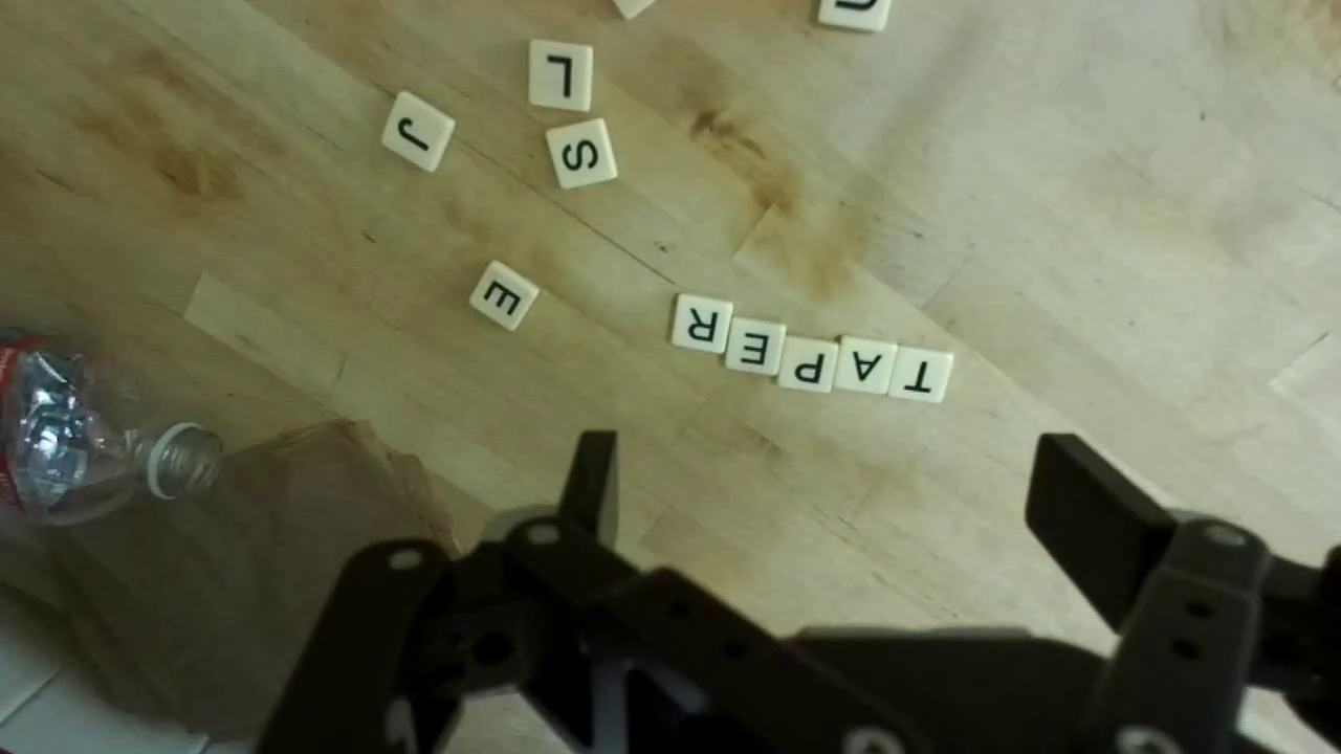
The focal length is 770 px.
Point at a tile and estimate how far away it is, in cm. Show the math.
Pixel: (807, 366)
Edge pixels: (780, 359), (834, 368)
Apparent size = √((834 − 780)² + (368 − 359)²) = 55 px
Real size ≈ 1.9 cm
Depth = focal length × real size ÷ apparent size = 770 × 1.9 ÷ 55 = 26.6 cm
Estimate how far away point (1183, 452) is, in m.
0.264
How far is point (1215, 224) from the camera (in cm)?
23.2
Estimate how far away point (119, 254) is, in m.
0.280
